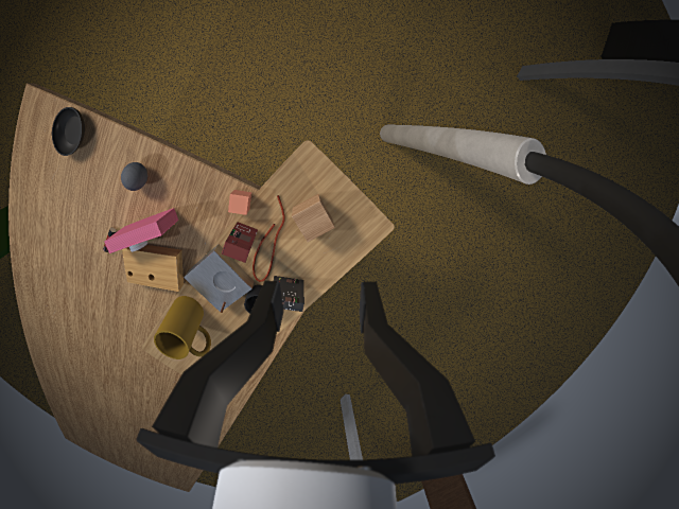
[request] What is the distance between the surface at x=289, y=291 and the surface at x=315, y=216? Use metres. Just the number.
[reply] 0.133
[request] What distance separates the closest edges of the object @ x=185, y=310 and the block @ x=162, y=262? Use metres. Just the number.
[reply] 0.027
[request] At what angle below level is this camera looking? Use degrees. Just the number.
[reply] 63
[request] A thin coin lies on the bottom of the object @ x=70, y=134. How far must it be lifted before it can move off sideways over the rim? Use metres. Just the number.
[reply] 0.021
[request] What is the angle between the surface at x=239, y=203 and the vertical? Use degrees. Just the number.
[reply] 90
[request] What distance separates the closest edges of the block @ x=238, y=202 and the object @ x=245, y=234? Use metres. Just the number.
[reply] 0.023
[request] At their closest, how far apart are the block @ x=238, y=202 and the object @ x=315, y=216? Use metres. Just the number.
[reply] 0.067
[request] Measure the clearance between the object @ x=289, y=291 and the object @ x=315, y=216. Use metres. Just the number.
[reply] 0.091
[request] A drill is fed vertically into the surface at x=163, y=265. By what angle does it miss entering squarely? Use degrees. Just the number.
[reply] 0
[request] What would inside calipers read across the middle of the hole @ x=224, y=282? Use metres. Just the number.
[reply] 0.041
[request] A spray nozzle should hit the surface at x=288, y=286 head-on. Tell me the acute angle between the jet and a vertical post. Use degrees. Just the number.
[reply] 90
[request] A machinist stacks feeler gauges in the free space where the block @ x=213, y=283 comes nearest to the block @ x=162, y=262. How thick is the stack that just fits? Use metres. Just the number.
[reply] 0.012
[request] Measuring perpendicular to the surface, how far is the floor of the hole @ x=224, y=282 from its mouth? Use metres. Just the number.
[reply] 0.005
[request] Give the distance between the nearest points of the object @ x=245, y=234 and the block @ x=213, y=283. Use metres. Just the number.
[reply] 0.035
